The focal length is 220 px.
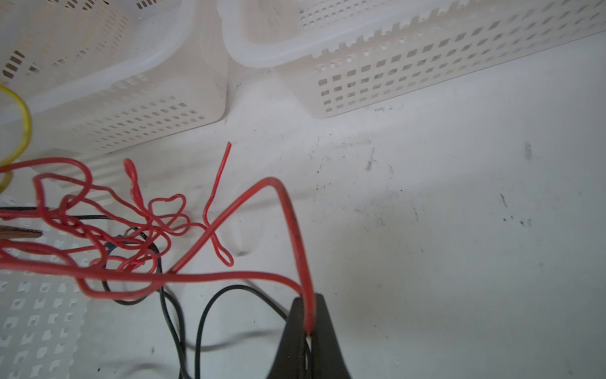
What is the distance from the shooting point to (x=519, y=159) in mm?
161

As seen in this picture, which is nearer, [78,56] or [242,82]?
[242,82]

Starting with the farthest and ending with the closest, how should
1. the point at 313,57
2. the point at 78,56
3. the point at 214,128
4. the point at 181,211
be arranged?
the point at 78,56 → the point at 214,128 → the point at 181,211 → the point at 313,57

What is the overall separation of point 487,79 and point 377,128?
0.340 feet

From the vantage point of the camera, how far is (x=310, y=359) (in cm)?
6.6

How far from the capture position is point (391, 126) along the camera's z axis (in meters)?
0.20

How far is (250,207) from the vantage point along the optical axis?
0.21 meters

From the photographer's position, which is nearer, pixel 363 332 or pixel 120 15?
pixel 363 332

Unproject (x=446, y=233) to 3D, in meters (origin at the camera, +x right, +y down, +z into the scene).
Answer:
(0.105, 0.030, 0.158)

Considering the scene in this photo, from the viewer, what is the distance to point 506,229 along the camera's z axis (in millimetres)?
149

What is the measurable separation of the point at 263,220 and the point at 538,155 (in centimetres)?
22.2

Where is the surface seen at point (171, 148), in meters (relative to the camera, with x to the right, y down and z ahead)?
(-0.157, -0.047, 0.264)

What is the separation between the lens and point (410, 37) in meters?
0.13

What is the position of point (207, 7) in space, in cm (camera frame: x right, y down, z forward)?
(-8.0, -14.3, 18.1)

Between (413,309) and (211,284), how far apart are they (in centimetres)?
16.0

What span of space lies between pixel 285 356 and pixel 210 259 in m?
0.16

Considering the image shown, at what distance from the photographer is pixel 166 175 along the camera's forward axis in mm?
251

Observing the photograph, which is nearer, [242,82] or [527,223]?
[527,223]

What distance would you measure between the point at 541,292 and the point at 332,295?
130mm

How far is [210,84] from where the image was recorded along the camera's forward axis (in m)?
0.22

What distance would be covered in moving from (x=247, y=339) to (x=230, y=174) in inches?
5.43

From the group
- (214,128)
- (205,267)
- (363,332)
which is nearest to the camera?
(363,332)

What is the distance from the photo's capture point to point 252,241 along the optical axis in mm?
196
